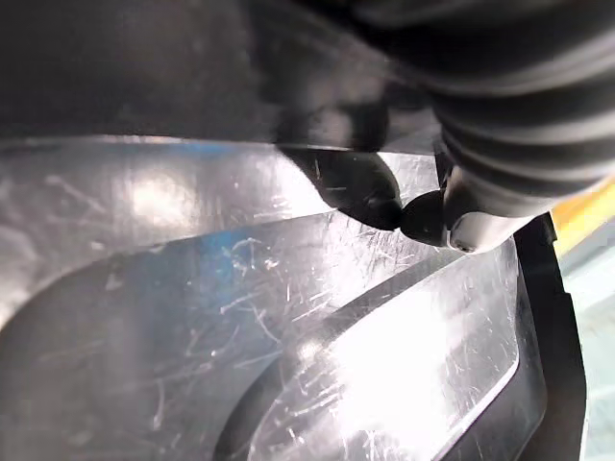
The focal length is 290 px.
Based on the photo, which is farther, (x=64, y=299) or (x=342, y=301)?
(x=342, y=301)

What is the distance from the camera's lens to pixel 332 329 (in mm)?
106

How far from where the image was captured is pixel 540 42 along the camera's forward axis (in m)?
0.044

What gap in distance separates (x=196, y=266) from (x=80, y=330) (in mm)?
29

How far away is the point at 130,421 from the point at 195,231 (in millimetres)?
49

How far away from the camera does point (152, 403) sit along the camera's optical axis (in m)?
0.076

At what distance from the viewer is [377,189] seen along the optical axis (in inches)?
4.63

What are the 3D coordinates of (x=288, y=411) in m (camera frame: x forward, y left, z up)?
(0.100, 0.009, -0.059)

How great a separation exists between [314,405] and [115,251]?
0.082 metres

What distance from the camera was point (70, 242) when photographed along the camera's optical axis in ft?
0.218

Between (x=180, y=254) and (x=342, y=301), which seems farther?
(x=342, y=301)

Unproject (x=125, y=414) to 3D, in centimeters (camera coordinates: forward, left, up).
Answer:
(7.1, 4.7, -4.3)

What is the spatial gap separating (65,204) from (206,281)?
37 mm

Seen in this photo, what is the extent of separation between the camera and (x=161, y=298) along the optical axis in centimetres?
7.7

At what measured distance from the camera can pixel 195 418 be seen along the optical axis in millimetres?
82

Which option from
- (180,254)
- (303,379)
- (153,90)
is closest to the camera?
(153,90)

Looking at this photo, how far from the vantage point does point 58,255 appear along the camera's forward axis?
6.6 centimetres

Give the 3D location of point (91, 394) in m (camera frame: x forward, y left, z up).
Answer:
(0.068, 0.053, -0.036)

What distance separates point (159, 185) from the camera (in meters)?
0.077

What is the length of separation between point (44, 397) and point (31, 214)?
39 millimetres

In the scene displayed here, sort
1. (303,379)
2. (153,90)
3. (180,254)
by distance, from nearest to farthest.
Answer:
1. (153,90)
2. (180,254)
3. (303,379)

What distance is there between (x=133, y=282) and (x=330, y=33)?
0.235ft

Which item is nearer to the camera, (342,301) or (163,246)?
(163,246)
